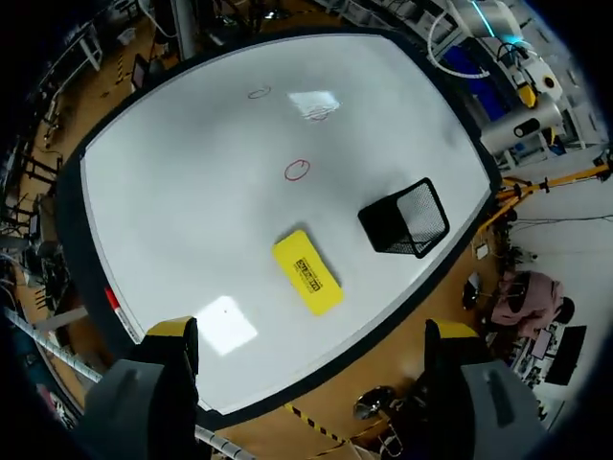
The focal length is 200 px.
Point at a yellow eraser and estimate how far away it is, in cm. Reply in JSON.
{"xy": [294, 253], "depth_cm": 25.0}
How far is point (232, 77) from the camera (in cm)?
26.3
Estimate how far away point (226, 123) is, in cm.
25.9
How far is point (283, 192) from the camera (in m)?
0.27
